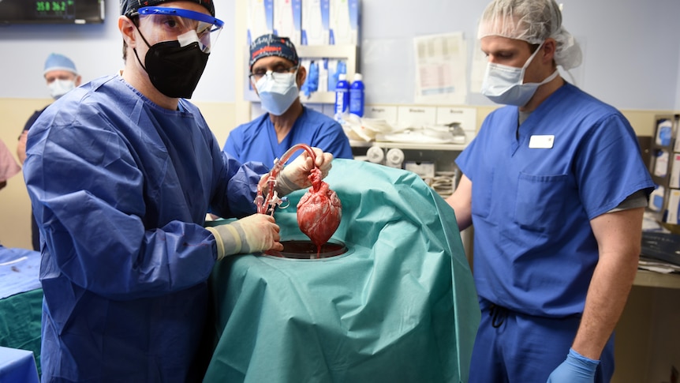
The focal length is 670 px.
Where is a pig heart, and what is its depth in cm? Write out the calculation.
Position in the image: (319, 211)
Opposite edges: (317, 168), (319, 252)
Size in pixels = √((319 − 317)² + (252 − 168)²) = 84 px
Real size ≈ 15.2 cm
Distance from the camera = focal length × real size / size in pixels = 670 × 15.2 / 84 = 121.2 cm
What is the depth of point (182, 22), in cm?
117.3
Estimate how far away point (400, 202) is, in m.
1.190
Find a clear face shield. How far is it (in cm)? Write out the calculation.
Position in the image: (180, 26)
Opposite edges: (129, 16), (218, 33)
Size in pixels = √((218 − 129)² + (33 − 16)²) = 91 px
Real size ≈ 15.9 cm
Distance from the camera = focal length × real size / size in pixels = 670 × 15.9 / 91 = 117.1 cm
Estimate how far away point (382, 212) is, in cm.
121.8
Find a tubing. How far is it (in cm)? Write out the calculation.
Position in the image: (271, 181)
Opposite edges: (257, 212), (302, 144)
Size in pixels = √((302 − 257)² + (212 − 144)²) = 82 px
Real size ≈ 15.8 cm
Distance from the camera = focal length × real size / size in pixels = 670 × 15.8 / 82 = 129.1 cm
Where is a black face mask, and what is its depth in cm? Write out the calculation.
Position in the image: (174, 67)
Opposite edges: (135, 53), (200, 76)
Size in pixels = √((200 − 135)² + (76 − 53)²) = 69 px
Real size ≈ 12.2 cm
Distance from the camera = focal length × real size / size in pixels = 670 × 12.2 / 69 = 118.5 cm
